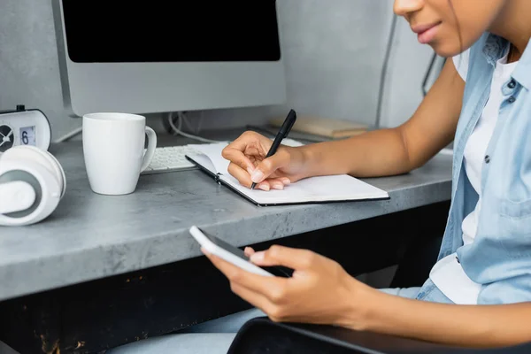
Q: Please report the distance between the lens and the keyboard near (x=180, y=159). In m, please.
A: 1.163
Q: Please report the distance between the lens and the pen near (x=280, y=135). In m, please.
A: 1.077
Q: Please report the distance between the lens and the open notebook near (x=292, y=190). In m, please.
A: 1.028
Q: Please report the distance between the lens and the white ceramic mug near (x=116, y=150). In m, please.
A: 0.967
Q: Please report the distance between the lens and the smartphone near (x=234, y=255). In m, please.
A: 0.804
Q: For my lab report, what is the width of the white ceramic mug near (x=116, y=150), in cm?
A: 9.5
